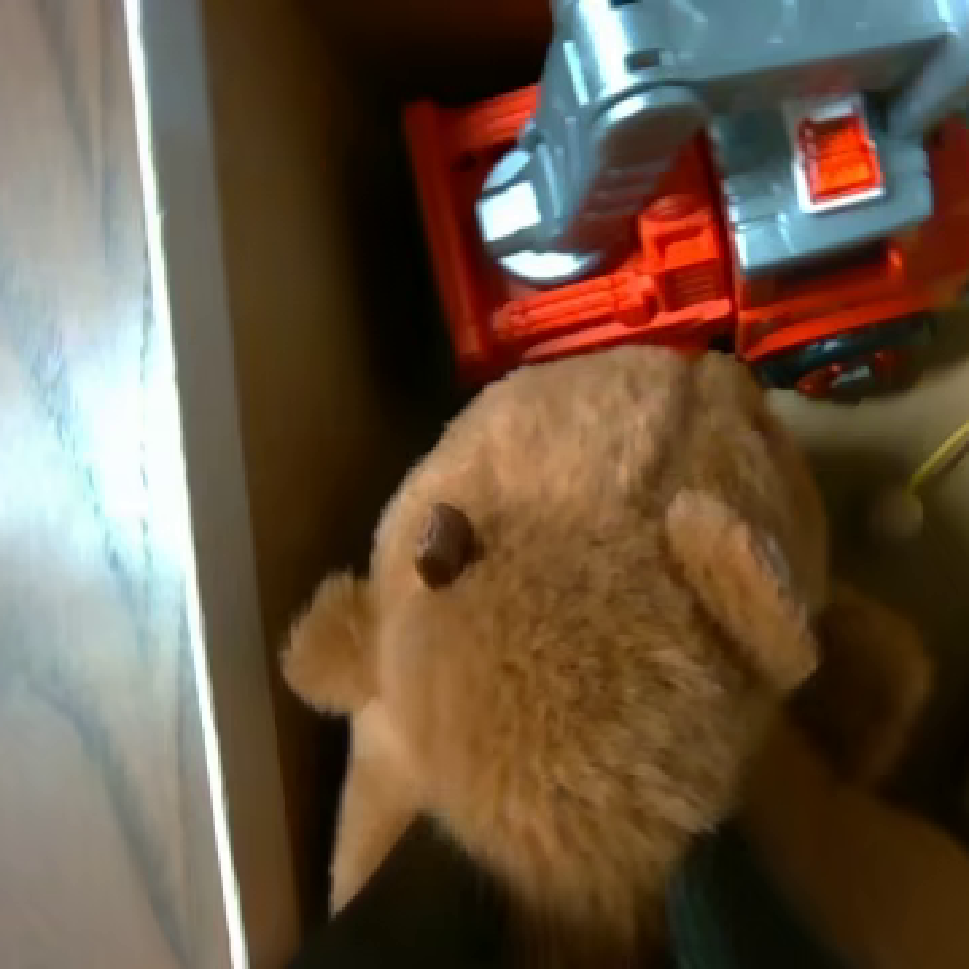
[request] how far left-right is the red toy at pixel (827,327) relative to the hand
Use cm.
[reply] Right 4.0cm.
[request] What is the forward (approach-axis) distance from the jaw tips to the red toy at pixel (827,327) in cm?
[reply] 6.3cm.
[request] Please report the up or down distance, in the wrist camera image, between the gripper's pointing line and the brown toy at pixel (574,641). Use cm.
[reply] Up 2.7cm.
